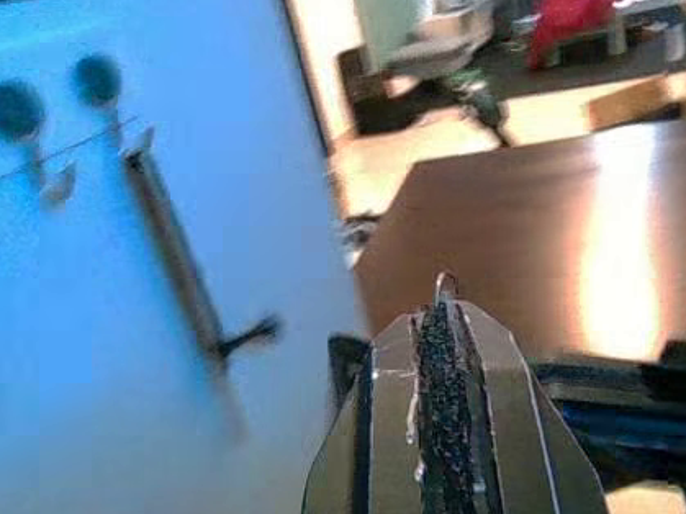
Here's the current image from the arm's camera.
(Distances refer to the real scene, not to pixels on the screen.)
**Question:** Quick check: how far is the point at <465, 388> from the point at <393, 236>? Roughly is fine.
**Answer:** Just about 73 cm.

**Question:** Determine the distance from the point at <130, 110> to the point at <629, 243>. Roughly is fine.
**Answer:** roughly 55 cm

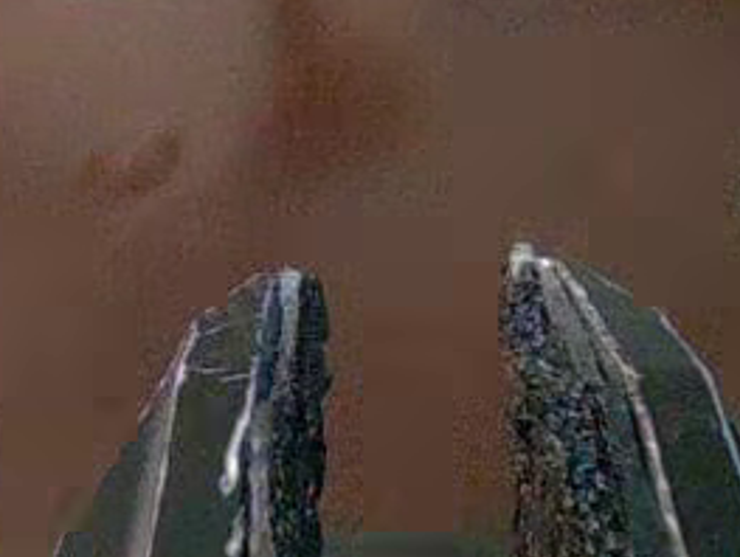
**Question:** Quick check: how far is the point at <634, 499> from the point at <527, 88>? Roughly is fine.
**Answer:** Just about 31 cm.

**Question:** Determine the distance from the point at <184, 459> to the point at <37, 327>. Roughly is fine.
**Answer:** roughly 27 cm

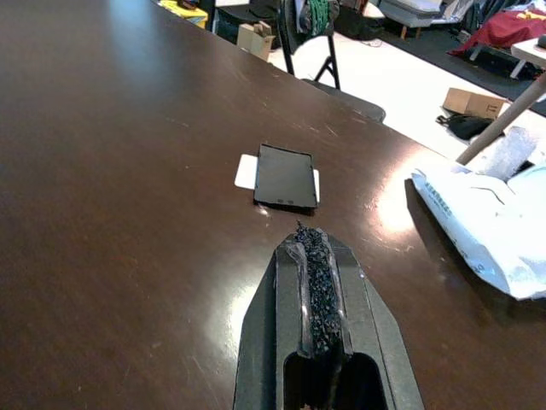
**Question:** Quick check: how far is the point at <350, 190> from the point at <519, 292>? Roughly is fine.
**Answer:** Just about 16 cm.

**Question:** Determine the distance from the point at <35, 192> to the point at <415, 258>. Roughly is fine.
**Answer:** roughly 30 cm

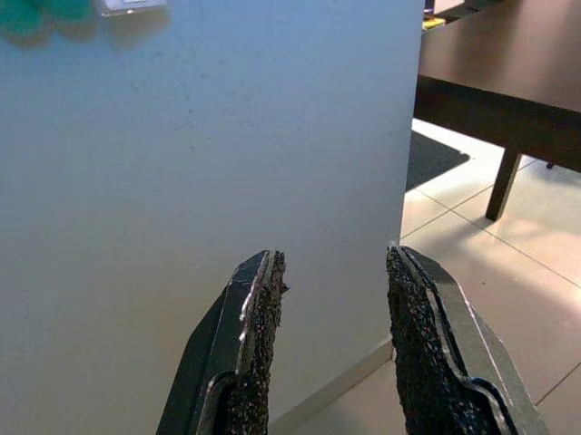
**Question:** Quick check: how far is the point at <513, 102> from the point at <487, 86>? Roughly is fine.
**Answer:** Just about 4 cm.

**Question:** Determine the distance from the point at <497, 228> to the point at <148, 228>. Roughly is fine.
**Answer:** roughly 113 cm

